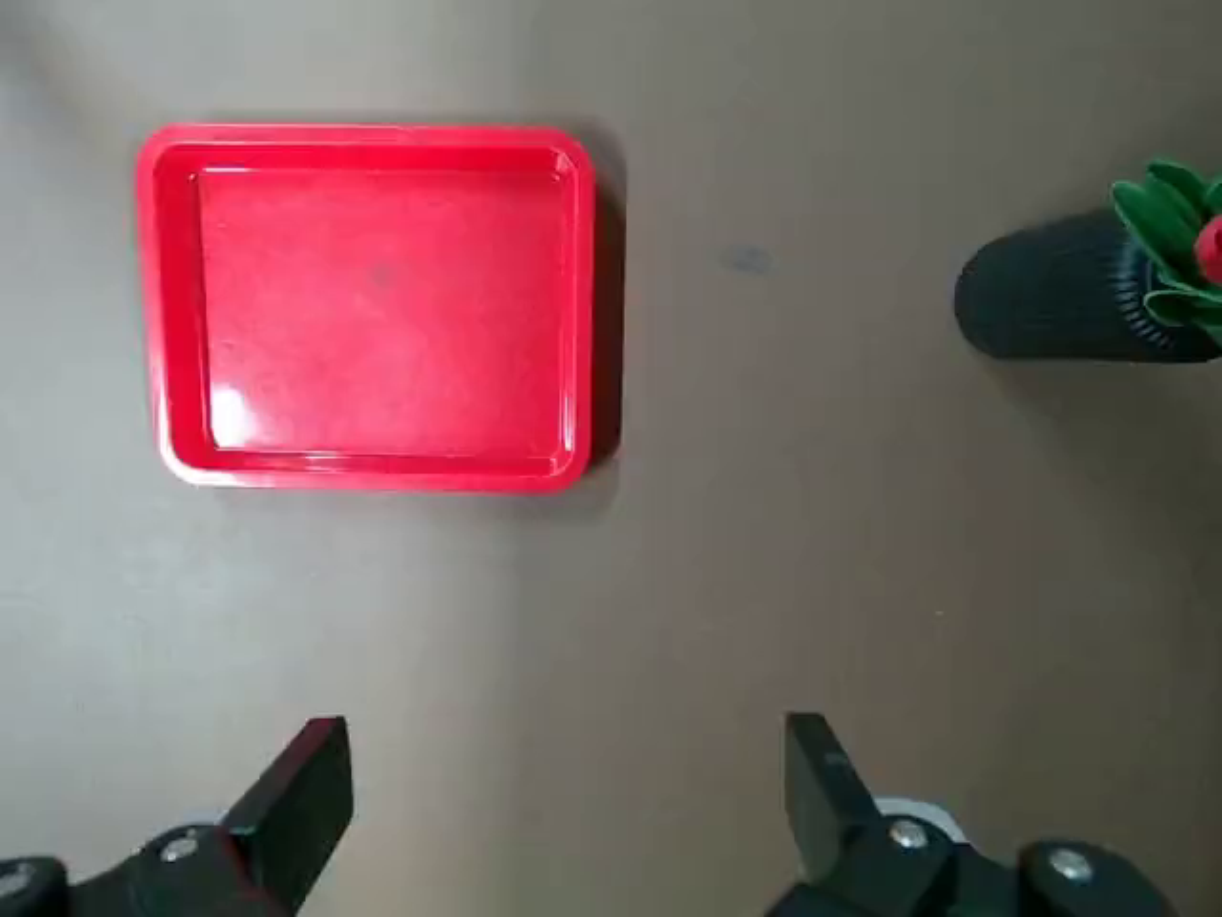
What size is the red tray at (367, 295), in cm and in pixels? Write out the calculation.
Real size: about 33.0 cm
Edge pixels: (146, 308), (590, 308)
Apparent size = 590 - 146 = 444 px
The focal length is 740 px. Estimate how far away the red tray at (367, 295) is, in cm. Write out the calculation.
Distance = focal length * real size / apparent size = 740 * 33.0 / 444 = 55.0 cm
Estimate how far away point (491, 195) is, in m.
0.556
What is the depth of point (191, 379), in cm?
57.1
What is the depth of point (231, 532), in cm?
59.9
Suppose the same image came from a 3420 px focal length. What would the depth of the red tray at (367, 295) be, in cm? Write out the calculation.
Distance = focal length * real size / apparent size = 3420 * 33.0 / 444 = 254.2 cm
